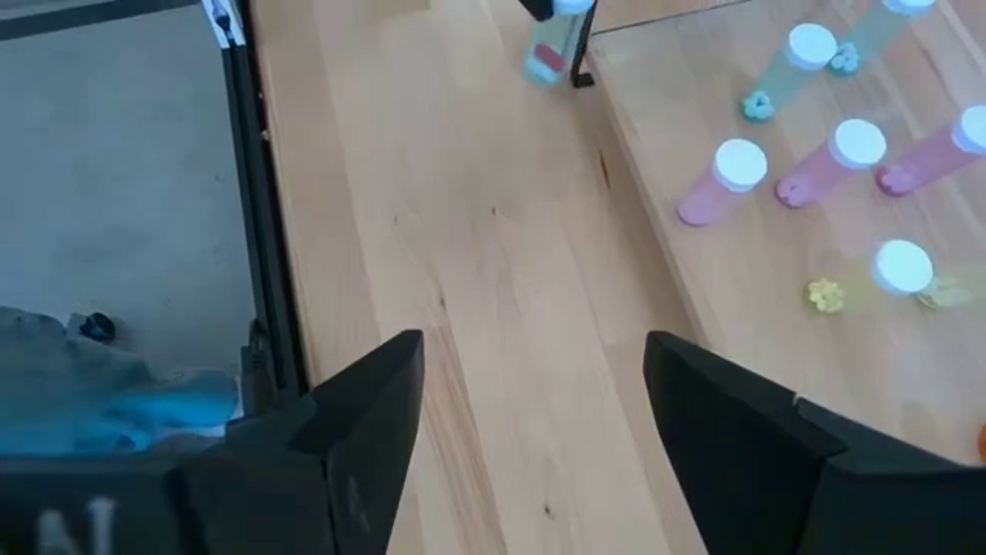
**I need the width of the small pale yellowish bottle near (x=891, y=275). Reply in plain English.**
The small pale yellowish bottle near (x=891, y=275) measures 2.9 cm across.

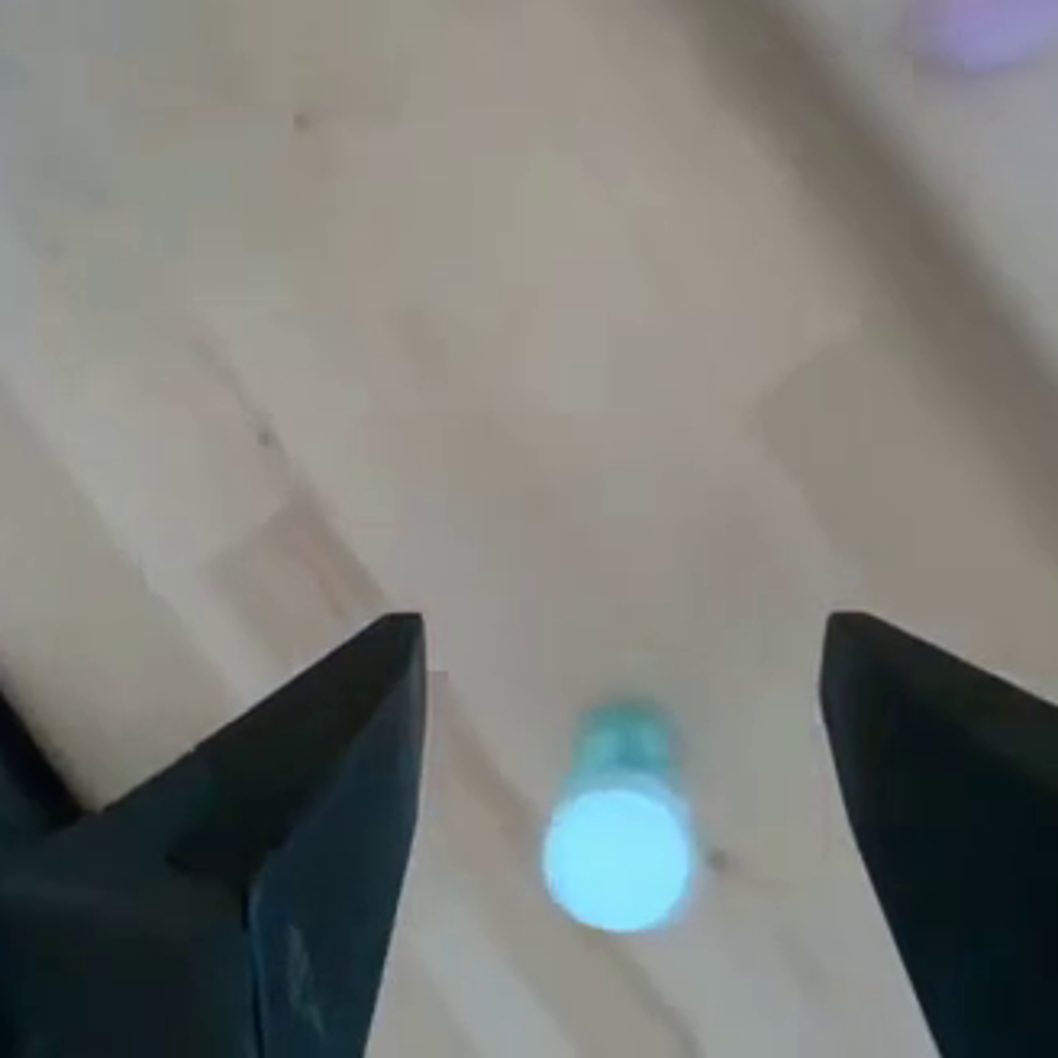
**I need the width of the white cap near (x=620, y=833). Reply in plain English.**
The white cap near (x=620, y=833) measures 2.7 cm across.

